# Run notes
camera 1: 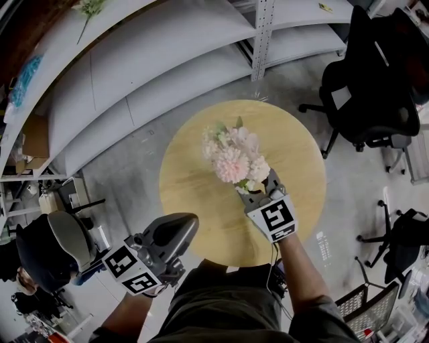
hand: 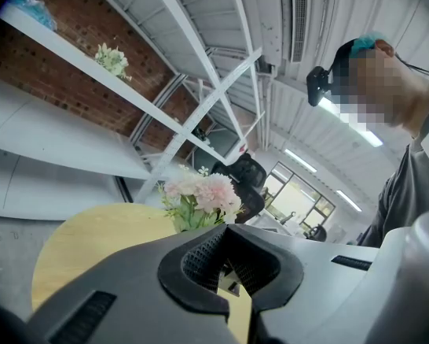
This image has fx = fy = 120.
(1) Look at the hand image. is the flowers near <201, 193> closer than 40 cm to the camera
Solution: Yes
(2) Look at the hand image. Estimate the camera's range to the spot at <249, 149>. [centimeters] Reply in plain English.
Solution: Looking through the camera, the spot at <249, 149> is about 451 cm away.
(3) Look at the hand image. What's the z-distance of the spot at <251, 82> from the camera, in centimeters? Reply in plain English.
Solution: Looking through the camera, the spot at <251, 82> is about 98 cm away.
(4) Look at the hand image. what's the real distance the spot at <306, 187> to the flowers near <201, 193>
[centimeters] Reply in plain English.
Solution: The vector from the spot at <306, 187> to the flowers near <201, 193> has a length of 572 cm.
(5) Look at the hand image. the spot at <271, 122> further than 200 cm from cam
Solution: Yes
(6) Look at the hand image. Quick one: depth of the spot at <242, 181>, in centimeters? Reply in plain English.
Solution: The depth of the spot at <242, 181> is 77 cm.
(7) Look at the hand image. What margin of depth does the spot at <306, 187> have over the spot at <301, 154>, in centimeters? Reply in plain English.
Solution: The depth offset of the spot at <306, 187> relative to the spot at <301, 154> is 89 cm.
